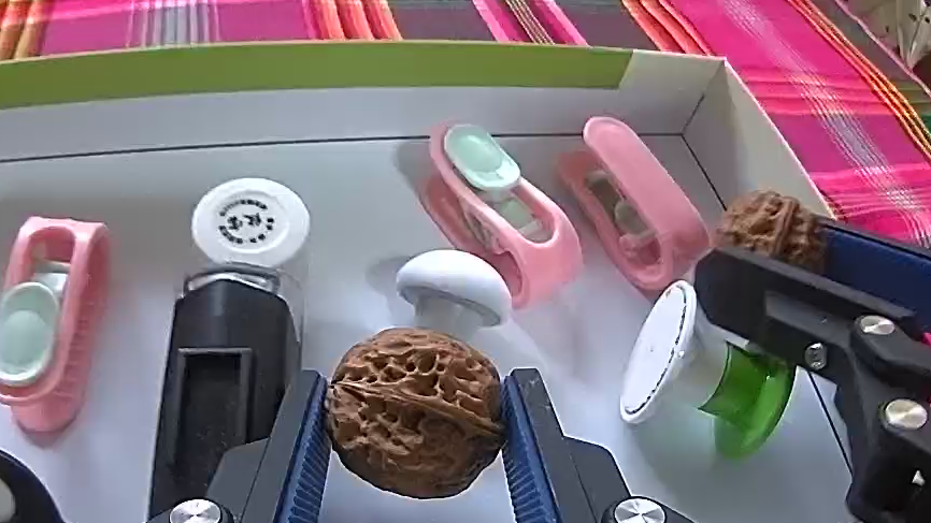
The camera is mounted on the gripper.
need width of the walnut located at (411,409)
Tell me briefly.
I'd put it at 2.8 cm.

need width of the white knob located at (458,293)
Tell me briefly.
I'd put it at 2.0 cm.

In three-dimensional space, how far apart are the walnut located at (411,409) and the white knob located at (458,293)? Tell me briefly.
Straight line: 4.1 cm.

